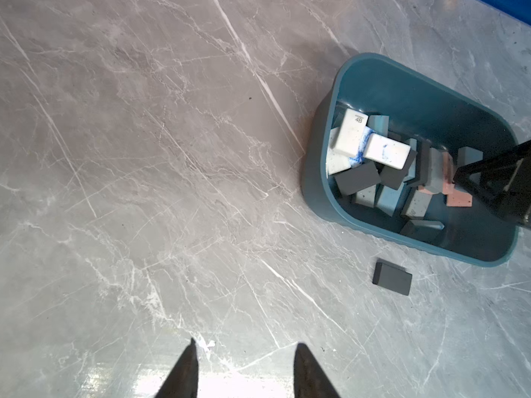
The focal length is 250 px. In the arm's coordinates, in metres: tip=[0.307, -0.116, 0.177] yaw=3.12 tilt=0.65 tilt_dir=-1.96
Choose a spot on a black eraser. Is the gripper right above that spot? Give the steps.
Black eraser: pixel (360, 177)
Going straight down, the gripper lands at: (204, 292)
Offset right in the picture ≈ 0.167 m
Offset up in the picture ≈ 0.115 m
Picture right, in the arm's axes = (cos(yaw), sin(yaw)) = (cos(3.12), sin(3.12)) = (-1.000, 0.022)
Picture up, in the arm's axes = (-sin(yaw), cos(yaw)) = (-0.022, -1.000)
Move = offset right * picture right + offset up * picture up = 0.167 * (-1.000, 0.022) + 0.115 * (-0.022, -1.000) = (-0.170, -0.111) m
Goal = tip + move = (0.307, -0.116) + (-0.170, -0.111) = (0.137, -0.227) m
Distance to move = sqrt((-0.170)^2 + (-0.111)^2) = 0.203 m
Lined up (within 0.02 m)? 0.203 >= 0.02, so no
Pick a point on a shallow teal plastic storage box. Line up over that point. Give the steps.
Shallow teal plastic storage box: pixel (433, 114)
Going straight down, the gripper lands at: (204, 292)
Offset right in the picture ≈ 0.259 m
Offset up in the picture ≈ 0.188 m
Picture right, in the arm's axes = (cos(yaw), sin(yaw)) = (cos(3.12), sin(3.12)) = (-1.000, 0.022)
Picture up, in the arm's axes = (-sin(yaw), cos(yaw)) = (-0.022, -1.000)
Move = offset right * picture right + offset up * picture up = 0.259 * (-1.000, 0.022) + 0.188 * (-0.022, -1.000) = (-0.263, -0.182) m
Goal = tip + move = (0.307, -0.116) + (-0.263, -0.182) = (0.044, -0.298) m
Distance to move = sqrt((-0.263)^2 + (-0.182)^2) = 0.320 m
Lined up before the move (within 0.02 m)? 0.320 >= 0.02, so no
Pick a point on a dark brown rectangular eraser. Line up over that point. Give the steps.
Dark brown rectangular eraser: pixel (392, 279)
Going straight down, the gripper lands at: (204, 292)
Offset right in the picture ≈ 0.215 m
Offset up in the picture ≈ 0.008 m
Picture right, in the arm's axes = (cos(yaw), sin(yaw)) = (cos(3.12), sin(3.12)) = (-1.000, 0.022)
Picture up, in the arm's axes = (-sin(yaw), cos(yaw)) = (-0.022, -1.000)
Move = offset right * picture right + offset up * picture up = 0.215 * (-1.000, 0.022) + 0.008 * (-0.022, -1.000) = (-0.215, -0.003) m
Goal = tip + move = (0.307, -0.116) + (-0.215, -0.003) = (0.092, -0.119) m
Distance to move = sqrt((-0.215)^2 + (-0.003)^2) = 0.215 m
Lined up before the move (within 0.02 m)? 0.215 >= 0.02, so no
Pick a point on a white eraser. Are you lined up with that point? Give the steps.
White eraser: pixel (385, 150)
Going straight down, the gripper lands at: (204, 292)
Offset right in the picture ≈ 0.189 m
Offset up in the picture ≈ 0.140 m
Picture right, in the arm's axes = (cos(yaw), sin(yaw)) = (cos(3.12), sin(3.12)) = (-1.000, 0.022)
Picture up, in the arm's axes = (-sin(yaw), cos(yaw)) = (-0.022, -1.000)
Move = offset right * picture right + offset up * picture up = 0.189 * (-1.000, 0.022) + 0.140 * (-0.022, -1.000) = (-0.192, -0.136) m
Goal = tip + move = (0.307, -0.116) + (-0.192, -0.136) = (0.115, -0.252) m
Distance to move = sqrt((-0.192)^2 + (-0.136)^2) = 0.235 m
Lined up (within 0.02 m)? 0.235 >= 0.02, so no
